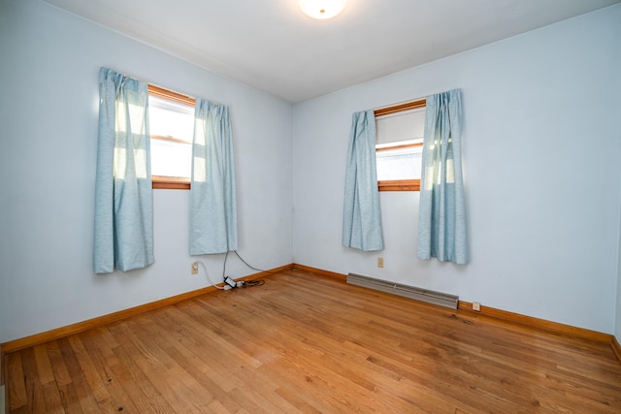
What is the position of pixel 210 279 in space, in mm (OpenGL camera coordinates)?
(-1161, -841, -2818)

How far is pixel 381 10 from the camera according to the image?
6.06 ft

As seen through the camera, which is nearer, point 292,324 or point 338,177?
point 292,324

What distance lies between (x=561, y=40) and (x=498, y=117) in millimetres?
672

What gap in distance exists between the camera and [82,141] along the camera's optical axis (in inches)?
77.4

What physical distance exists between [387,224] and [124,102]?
287 cm

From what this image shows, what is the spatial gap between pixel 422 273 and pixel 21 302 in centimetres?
340

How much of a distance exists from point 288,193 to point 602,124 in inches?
127

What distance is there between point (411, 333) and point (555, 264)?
4.32 ft

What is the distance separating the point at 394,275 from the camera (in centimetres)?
285

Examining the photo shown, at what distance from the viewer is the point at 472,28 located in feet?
6.71

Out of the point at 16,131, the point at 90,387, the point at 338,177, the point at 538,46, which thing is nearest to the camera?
the point at 90,387

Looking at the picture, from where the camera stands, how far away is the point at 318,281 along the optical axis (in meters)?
3.23

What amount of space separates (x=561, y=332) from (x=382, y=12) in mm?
2911

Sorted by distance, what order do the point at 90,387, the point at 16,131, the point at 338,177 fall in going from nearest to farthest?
the point at 90,387
the point at 16,131
the point at 338,177

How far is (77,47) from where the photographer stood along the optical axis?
1.93 metres

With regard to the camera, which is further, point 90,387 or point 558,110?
point 558,110

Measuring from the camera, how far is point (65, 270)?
1899 mm

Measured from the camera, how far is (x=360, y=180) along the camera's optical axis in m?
2.98

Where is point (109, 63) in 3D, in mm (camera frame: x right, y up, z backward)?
(-1718, 1225, -2080)

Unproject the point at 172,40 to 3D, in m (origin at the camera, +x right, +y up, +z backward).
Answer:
(-1.27, 1.53, -2.23)

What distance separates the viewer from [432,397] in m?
1.31

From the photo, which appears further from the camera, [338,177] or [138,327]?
[338,177]
